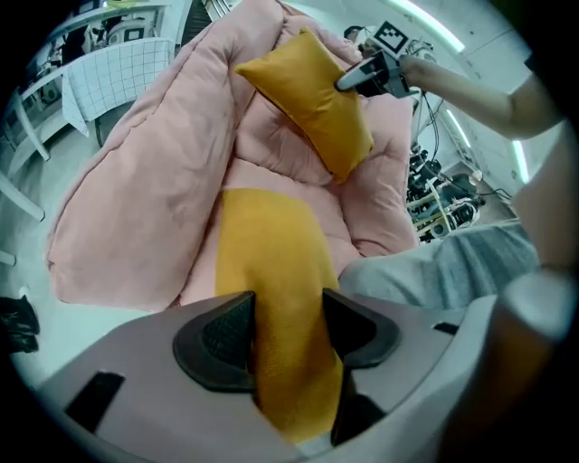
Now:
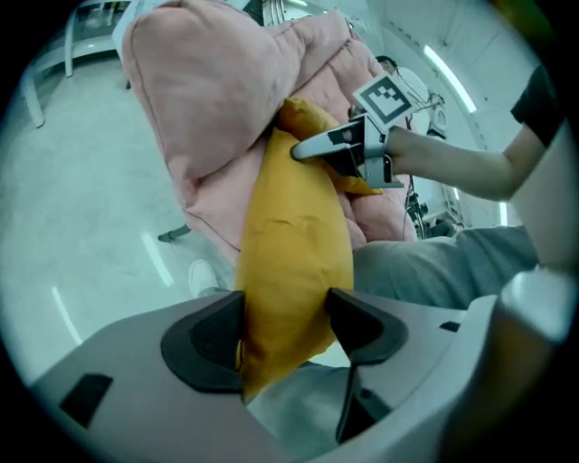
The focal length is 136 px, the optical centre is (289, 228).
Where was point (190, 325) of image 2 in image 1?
on the gripper
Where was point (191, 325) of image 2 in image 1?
on the gripper
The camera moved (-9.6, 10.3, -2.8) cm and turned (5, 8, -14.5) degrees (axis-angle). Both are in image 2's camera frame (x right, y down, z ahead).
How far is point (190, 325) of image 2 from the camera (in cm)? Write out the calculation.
Same point in image 1: it moves with the camera, so can't triangulate
Estimated depth ≈ 3.8 cm
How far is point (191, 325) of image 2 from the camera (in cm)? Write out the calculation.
Same point in image 1: it moves with the camera, so can't triangulate
Estimated depth ≈ 3.7 cm
